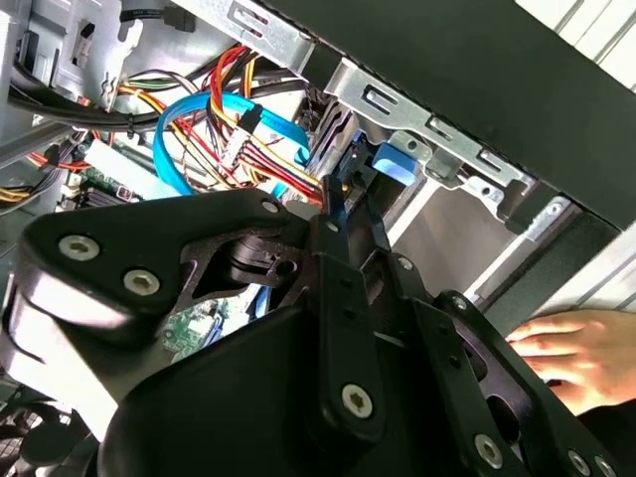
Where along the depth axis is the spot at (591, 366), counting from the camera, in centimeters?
36.3
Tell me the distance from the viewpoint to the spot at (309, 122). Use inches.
10.6
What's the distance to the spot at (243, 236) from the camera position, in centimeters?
10.2
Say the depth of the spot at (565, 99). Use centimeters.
12.3
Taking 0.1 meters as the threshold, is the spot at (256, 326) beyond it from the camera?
No.
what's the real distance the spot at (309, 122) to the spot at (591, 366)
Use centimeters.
34.2
